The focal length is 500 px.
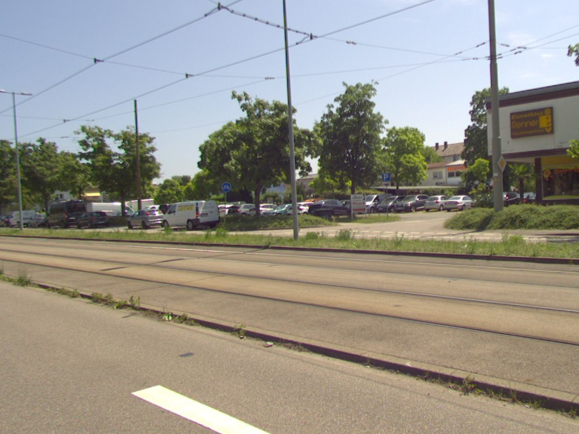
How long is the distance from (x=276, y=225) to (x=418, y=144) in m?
30.8

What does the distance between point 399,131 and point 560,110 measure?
30.2m

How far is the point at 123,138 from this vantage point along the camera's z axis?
4841cm

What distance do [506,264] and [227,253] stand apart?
9184 mm

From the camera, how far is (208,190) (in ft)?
228

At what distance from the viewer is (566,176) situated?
32.0m

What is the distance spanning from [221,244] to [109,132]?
118 feet

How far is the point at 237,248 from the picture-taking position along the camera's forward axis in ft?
57.6

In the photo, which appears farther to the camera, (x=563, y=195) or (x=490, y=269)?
(x=563, y=195)

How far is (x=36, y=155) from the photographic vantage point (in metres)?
63.2

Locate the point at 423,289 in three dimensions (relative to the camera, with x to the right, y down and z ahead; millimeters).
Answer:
(2213, 1162, 8078)

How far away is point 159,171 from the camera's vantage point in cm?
4893

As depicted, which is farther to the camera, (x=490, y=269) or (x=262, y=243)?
(x=262, y=243)

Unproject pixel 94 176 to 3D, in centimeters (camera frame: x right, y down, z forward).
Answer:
(-1750, -358, 4798)

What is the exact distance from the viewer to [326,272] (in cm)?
1073

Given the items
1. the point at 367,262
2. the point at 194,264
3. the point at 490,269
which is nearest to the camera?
the point at 490,269

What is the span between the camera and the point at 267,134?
31.8 meters

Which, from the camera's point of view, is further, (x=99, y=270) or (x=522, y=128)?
(x=522, y=128)

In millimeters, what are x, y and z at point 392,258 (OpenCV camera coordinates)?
(2587, 1023, 12276)

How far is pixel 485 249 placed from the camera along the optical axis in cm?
1140

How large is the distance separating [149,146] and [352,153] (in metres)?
24.8

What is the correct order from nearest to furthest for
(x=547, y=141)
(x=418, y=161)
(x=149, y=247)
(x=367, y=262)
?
(x=367, y=262), (x=149, y=247), (x=547, y=141), (x=418, y=161)

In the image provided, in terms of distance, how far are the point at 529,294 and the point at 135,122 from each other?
4441 cm
